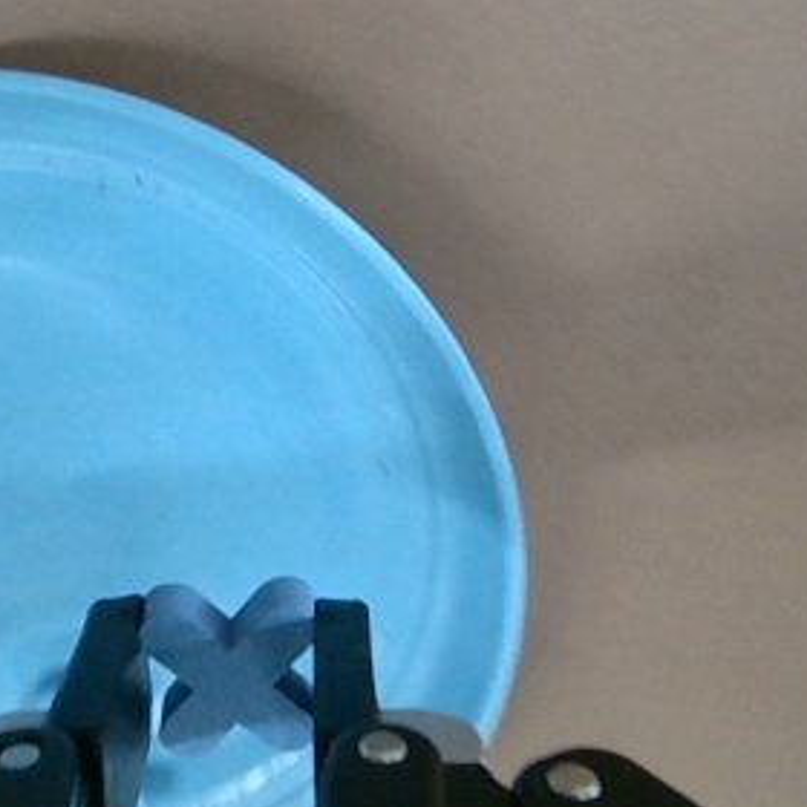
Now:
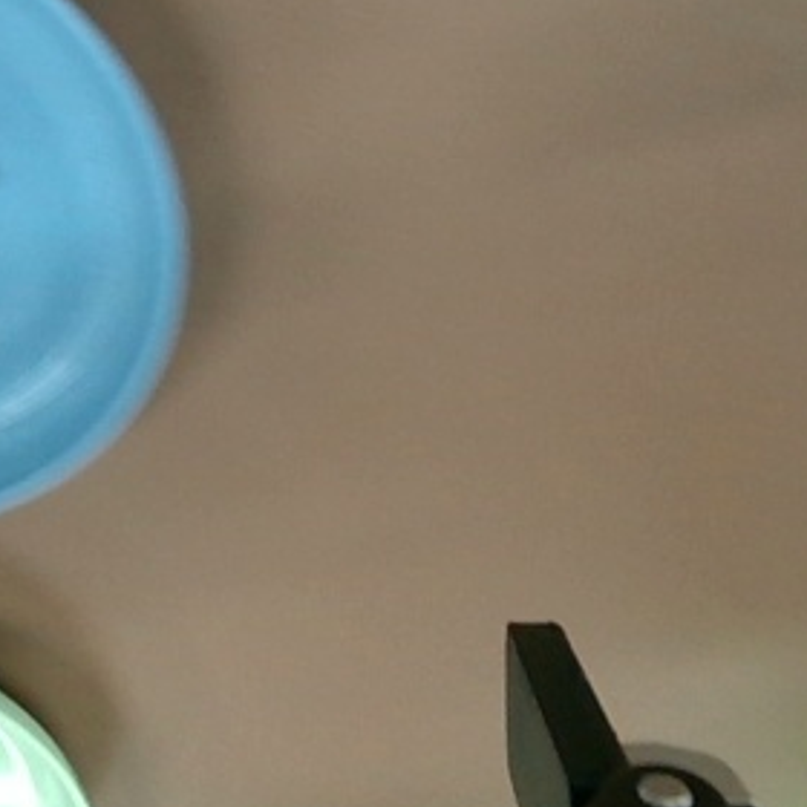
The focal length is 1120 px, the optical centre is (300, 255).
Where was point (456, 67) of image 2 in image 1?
out of view
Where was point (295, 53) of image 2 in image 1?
[678, 316]
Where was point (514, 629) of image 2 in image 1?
on the gripper
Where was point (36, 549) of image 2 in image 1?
out of view
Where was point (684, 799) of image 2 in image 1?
on the gripper
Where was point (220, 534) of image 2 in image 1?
out of view
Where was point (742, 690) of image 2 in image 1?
out of view
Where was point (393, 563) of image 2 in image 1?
out of view
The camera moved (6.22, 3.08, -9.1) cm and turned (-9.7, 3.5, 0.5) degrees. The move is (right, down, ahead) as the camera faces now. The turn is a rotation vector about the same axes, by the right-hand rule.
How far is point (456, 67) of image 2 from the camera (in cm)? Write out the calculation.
Match in image 1: out of view, so can't triangulate
Estimated depth ≈ 31.7 cm
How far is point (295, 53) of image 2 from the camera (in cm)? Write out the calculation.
Match in image 1: (678, 316)
Lens distortion: small
With the camera's turn undone = (678, 316) rotated by (9.7, -3.5, -0.5) degrees = (605, 123)
Shift in x = 605 − 295 = 310 px
Pixels from centre = 605 − 300 = 305 px
Depth = (focal length × move right − pixels from centre × move ahead) ÷ shift = (1120 × 6.22 − 305 × (-9.1)) ÷ 310 = (6966.4 − (-2775.5)) ÷ 310 = 9741.9 ÷ 310 = 31.4 cm
